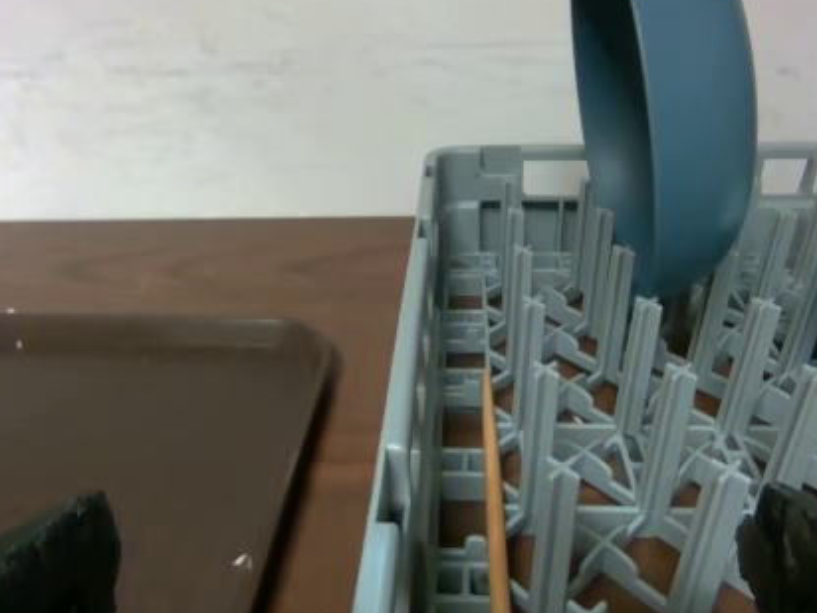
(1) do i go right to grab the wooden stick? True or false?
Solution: True.
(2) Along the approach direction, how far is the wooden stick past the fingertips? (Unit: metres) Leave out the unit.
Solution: 0.117
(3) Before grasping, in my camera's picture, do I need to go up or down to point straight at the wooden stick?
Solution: down
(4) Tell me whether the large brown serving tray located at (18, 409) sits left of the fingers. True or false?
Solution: True.
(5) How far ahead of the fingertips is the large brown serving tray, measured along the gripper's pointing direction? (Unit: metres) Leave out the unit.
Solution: 0.250
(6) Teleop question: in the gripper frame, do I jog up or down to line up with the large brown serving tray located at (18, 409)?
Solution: down
